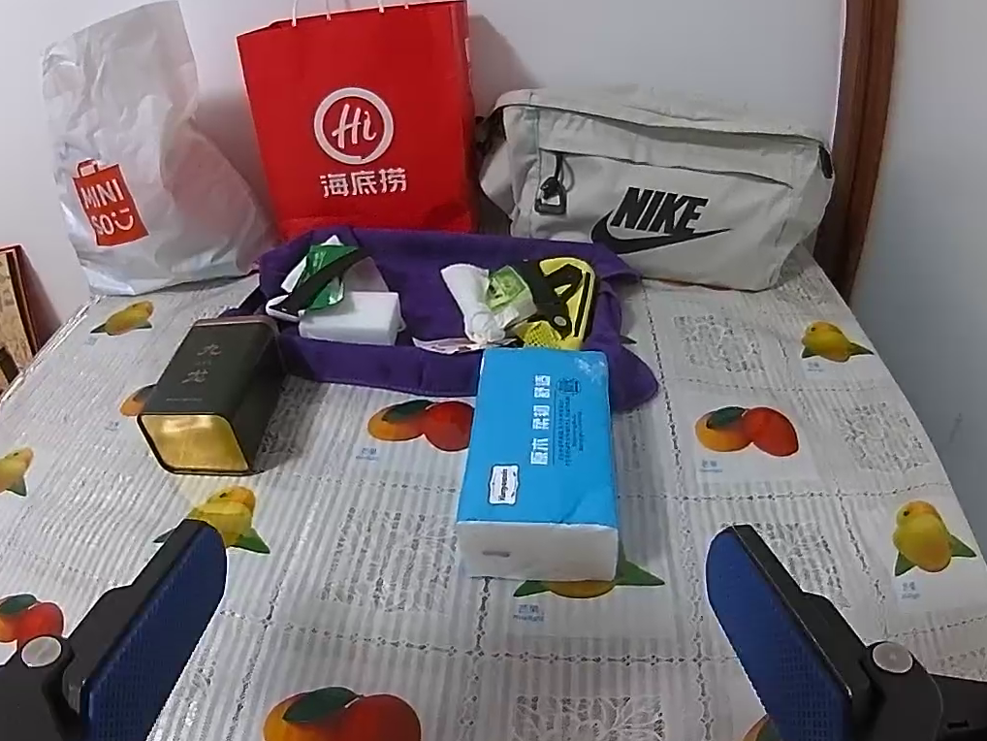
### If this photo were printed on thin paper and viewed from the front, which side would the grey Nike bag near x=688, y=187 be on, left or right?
right

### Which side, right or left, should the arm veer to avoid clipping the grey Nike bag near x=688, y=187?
left

